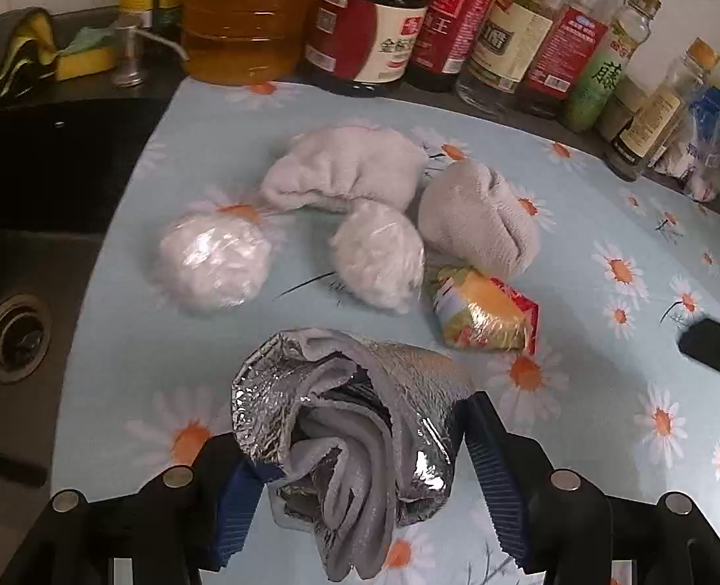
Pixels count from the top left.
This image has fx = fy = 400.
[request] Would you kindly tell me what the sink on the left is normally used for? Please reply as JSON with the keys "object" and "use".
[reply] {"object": "sink", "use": "washing dishes, food or hands"}
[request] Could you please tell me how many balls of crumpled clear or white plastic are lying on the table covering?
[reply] Two balls
[request] Which of the daisy tablecloth located at [603, 230] and the silver foil bag located at [348, 420] is at the greater distance from the camera?
[reply] the daisy tablecloth
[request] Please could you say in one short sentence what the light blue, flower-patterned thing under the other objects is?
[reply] It is a tablecloth or similar cover printed with white daisies.
